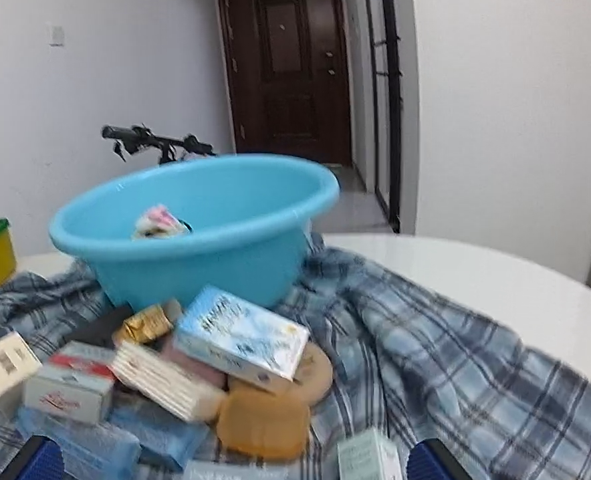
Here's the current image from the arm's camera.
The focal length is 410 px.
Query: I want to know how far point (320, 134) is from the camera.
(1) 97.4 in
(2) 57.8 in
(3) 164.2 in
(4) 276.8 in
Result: (3)
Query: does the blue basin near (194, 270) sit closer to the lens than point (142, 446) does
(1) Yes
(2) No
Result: (2)
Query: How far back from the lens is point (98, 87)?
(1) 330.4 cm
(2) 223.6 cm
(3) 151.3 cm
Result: (3)
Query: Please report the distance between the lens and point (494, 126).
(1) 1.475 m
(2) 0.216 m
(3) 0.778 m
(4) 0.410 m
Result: (1)
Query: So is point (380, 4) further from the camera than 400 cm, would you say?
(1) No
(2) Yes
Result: (1)
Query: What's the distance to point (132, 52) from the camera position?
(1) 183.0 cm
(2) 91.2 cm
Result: (1)
